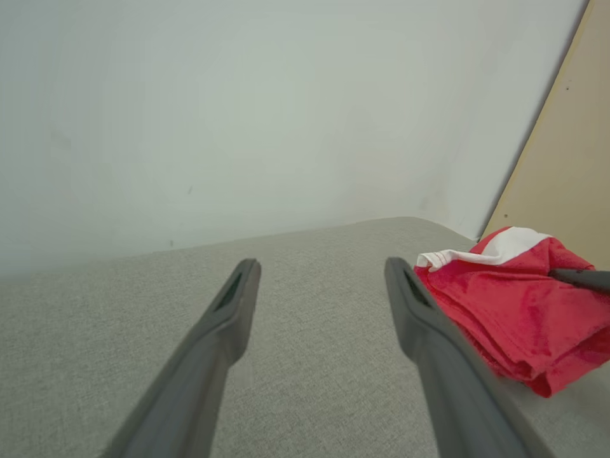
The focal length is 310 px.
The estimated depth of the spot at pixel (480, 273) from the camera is 29.2 cm.
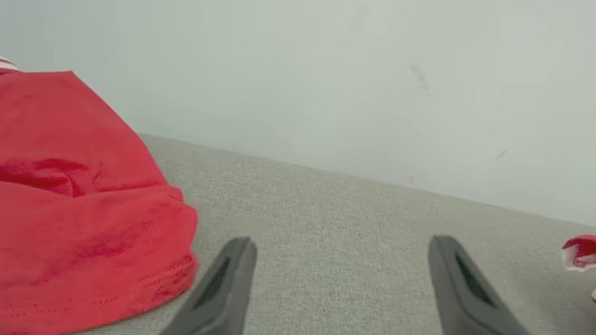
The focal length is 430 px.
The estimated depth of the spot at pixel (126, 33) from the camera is 57.9 cm.
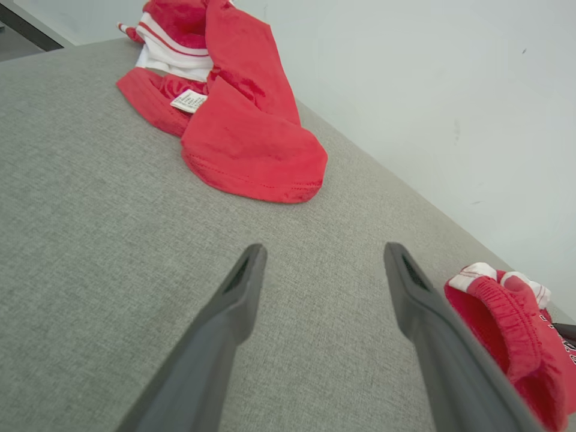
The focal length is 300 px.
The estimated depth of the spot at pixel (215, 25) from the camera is 26.2 cm.
